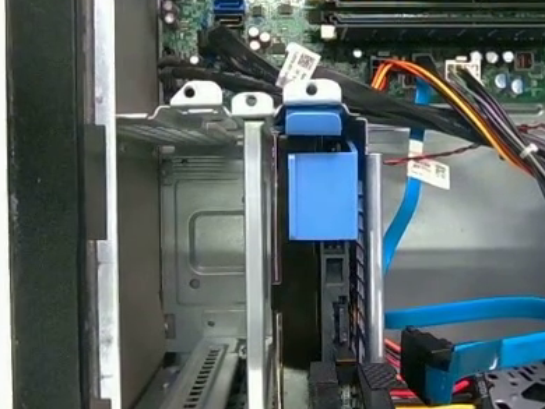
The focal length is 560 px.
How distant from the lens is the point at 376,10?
293 millimetres

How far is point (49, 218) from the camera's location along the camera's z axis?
153 mm

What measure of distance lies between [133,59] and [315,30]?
106 millimetres

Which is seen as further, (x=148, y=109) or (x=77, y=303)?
(x=148, y=109)

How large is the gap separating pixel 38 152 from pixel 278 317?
0.276 feet

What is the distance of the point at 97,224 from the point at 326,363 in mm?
78

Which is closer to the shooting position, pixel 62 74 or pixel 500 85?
pixel 62 74

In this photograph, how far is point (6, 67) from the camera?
151 mm

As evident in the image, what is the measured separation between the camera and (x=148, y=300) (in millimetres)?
285

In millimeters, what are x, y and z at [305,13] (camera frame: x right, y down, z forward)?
(18, -106, 302)

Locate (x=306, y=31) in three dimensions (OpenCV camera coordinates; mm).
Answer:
(19, -96, 302)

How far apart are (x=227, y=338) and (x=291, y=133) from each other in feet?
0.616

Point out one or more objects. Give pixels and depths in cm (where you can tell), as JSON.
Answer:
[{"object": "blue data cable", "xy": [482, 309]}, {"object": "disk", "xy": [319, 253], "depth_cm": 17.2}, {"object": "coloured power wires", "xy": [482, 120]}]

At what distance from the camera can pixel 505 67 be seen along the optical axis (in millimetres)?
297

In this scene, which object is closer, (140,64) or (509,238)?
(140,64)

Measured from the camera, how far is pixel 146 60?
270mm

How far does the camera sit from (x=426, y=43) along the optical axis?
11.57 inches

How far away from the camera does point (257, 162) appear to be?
0.170 m
